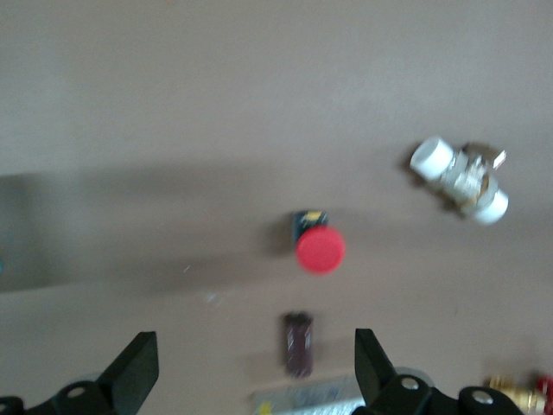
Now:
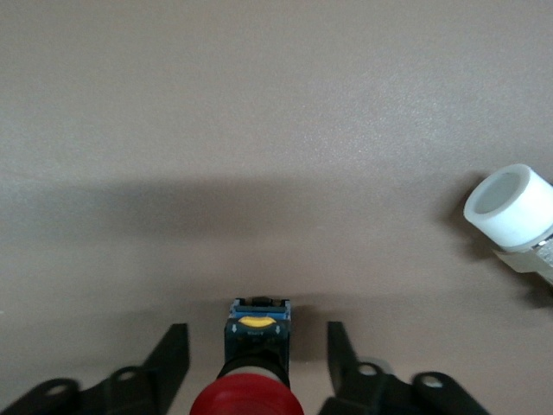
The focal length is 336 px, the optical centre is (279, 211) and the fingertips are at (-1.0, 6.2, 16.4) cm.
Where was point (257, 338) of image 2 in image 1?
[313, 224]
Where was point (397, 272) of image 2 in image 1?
[377, 196]
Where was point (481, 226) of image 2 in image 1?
[416, 170]
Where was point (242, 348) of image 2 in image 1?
[306, 229]
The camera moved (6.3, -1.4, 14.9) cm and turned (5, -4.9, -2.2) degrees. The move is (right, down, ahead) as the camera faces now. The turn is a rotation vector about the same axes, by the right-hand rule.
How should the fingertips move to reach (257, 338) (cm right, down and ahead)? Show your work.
In image 1: (313, 224)
Lens distortion: small
Corrected for the turn = (313, 224) rotated by (-5, 4.9, 2.2) degrees = (342, 256)
Parallax in x = 342 - 257 = 85 px
Pixels from centre = 342 - 279 = 63 px
Depth = (focal length * move right - pixels from centre * move ahead) / parallax = (336 * 6.3 - 63 * 14.9) / 85 = (2116.8 - 938.7) / 85 = 1178.1 / 85 = 13.9 cm
Right of the camera = (x - centre x) * depth / focal length = (257 - 279) * 13.9 / 336 = -0.9 cm
Down from the camera = (y - centre y) * depth / focal length = (338 - 211) * 13.9 / 336 = 5.3 cm
From the fingertips = (right, down, depth) - fingertips = (-0.9, 5.3, 13.9) - (-1.0, 6.2, 16.4) = (0.1, -0.9, -2.5) cm
If I closed now, would that point be between the fingertips? maybe
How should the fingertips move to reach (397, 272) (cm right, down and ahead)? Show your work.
In image 1: (377, 196)
Lens distortion: small
Corrected for the turn = (377, 196) rotated by (-5, 4.9, 2.2) degrees = (409, 230)
Parallax in y = 230 - 272 = -42 px
Pixels from centre = 230 - 211 = 19 px
Depth = (focal length * move down - pixels from centre * move ahead) / parallax = (336 * (-1.4) - 19 * 14.9) / (-42) = (-470.4 - 283.1) / (-42) = -753.5 / (-42) = 17.9 cm
Right of the camera = (x - centre x) * depth / focal length = (397 - 279) * 17.9 / 336 = 6.3 cm
Down from the camera = (y - centre y) * depth / focal length = (272 - 211) * 17.9 / 336 = 3.2 cm
From the fingertips = (right, down, depth) - fingertips = (6.3, 3.2, 17.9) - (-1.0, 6.2, 16.4) = (7.3, -3.0, 1.5) cm
If I closed now, would that point be between the fingertips? no
